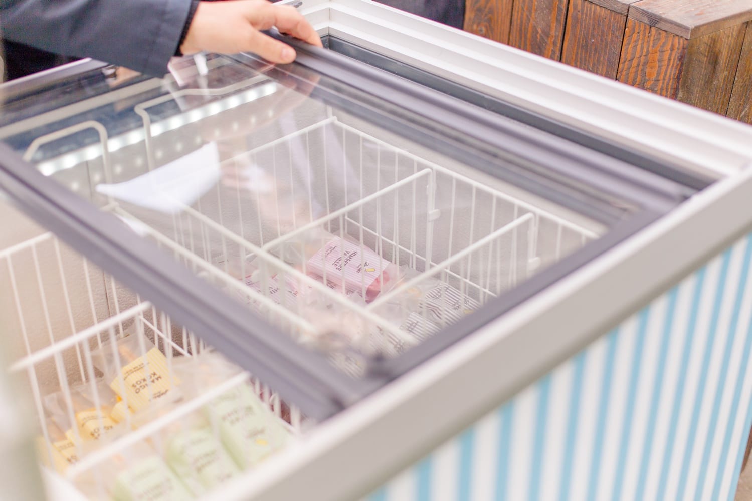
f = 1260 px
The camera sees the point at x=510, y=384 at a depth of 92 cm.
The camera sees the plastic packaging seen at x=339, y=261 at a depth of 124 cm.
The camera sees the point at x=656, y=359 at a depth of 108 cm.
The camera sees the yellow label sticker seen at x=144, y=380 at a depth of 124 cm.
The camera sees the point at x=747, y=328 at a depth of 117 cm.
